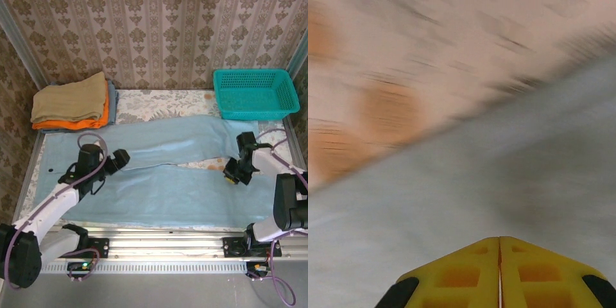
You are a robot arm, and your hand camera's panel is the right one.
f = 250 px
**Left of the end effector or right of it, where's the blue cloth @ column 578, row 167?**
Right.

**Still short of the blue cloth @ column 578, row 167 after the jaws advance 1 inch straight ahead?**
No.

